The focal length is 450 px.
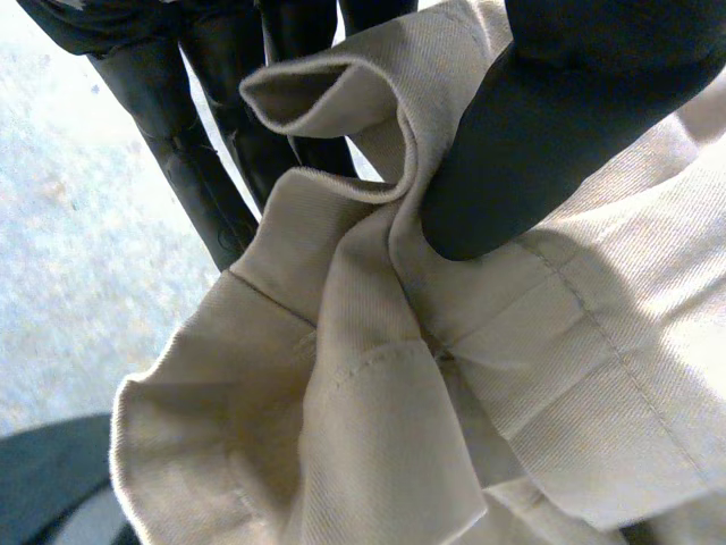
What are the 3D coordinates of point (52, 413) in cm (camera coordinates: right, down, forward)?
(-42.4, 18.7, 60.1)

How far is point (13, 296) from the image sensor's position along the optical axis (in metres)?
0.57

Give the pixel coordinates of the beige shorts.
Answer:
(454, 386)

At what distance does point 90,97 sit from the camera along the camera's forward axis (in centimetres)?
58.5

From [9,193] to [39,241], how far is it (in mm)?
67

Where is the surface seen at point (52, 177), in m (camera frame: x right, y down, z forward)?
(-0.408, -0.129, 0.578)

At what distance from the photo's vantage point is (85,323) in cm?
60.6

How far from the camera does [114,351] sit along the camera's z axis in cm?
62.2

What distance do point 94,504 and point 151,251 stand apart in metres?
0.35

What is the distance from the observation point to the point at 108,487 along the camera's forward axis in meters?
0.38

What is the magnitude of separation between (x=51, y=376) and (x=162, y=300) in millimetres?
172

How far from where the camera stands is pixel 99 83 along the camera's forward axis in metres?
0.59

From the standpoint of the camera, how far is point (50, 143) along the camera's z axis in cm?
57.4

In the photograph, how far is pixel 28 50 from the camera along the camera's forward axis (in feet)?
1.83

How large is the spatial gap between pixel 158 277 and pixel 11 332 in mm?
189
